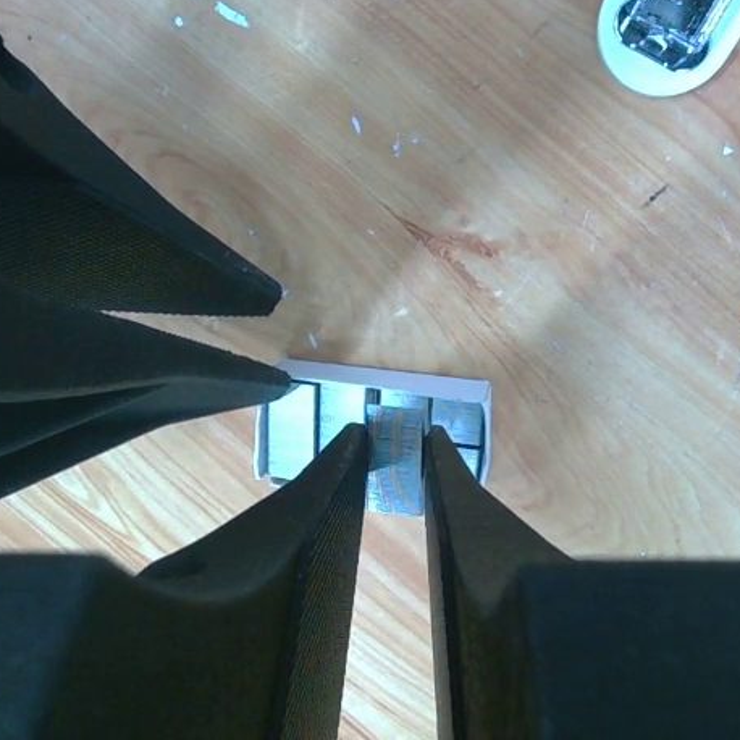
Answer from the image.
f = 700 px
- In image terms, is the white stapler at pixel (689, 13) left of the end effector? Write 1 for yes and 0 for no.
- 0
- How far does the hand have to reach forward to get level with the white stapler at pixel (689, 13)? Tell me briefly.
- Roughly 56 mm.
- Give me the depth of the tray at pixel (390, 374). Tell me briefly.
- Estimated at 174 mm.
